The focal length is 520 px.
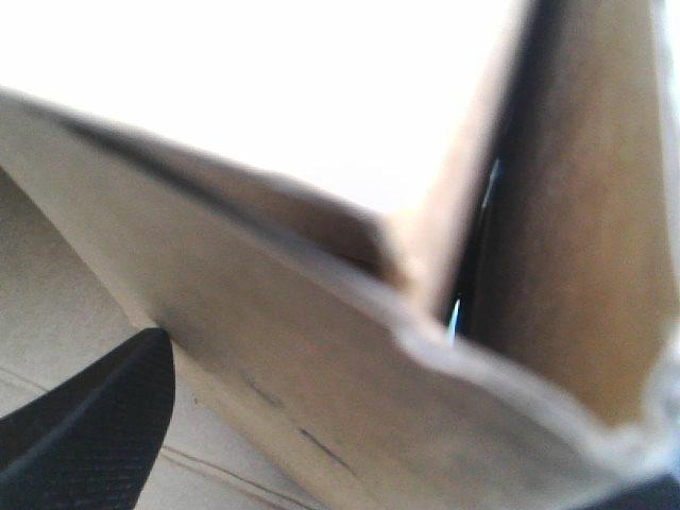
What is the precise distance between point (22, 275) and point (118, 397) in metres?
0.18

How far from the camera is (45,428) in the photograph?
0.254ft

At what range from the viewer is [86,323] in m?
0.23

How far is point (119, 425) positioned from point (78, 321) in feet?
0.51

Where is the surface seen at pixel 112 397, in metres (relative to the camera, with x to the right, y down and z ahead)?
(-0.039, 0.029, 0.092)

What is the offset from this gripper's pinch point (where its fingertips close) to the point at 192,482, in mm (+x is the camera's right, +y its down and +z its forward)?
(-55, 61, 72)

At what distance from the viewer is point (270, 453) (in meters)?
0.18

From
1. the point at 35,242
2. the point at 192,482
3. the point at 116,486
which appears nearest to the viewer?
the point at 116,486

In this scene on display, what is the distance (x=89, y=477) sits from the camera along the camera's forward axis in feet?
0.28

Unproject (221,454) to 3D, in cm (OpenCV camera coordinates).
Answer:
(-4.4, 8.5, 20.0)

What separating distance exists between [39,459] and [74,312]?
180 mm

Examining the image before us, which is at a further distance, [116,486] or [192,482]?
[192,482]

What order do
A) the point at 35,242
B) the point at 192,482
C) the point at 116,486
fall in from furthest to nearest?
the point at 35,242, the point at 192,482, the point at 116,486

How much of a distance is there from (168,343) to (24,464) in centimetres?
4.9

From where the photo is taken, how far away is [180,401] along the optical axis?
209 millimetres

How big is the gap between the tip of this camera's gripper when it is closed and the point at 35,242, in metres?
0.20

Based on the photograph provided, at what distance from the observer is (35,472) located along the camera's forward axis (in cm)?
7.0

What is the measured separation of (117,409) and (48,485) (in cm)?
2.2

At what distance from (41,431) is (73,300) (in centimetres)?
17.8

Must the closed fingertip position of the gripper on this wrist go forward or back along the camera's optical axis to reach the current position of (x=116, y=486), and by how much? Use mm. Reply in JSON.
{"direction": "back", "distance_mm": 27}

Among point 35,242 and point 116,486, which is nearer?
point 116,486

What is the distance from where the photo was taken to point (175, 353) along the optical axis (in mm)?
141

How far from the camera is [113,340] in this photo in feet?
0.74

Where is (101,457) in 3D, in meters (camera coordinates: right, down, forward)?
(-0.040, 0.038, 0.089)

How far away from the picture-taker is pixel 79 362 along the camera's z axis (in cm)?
22.1
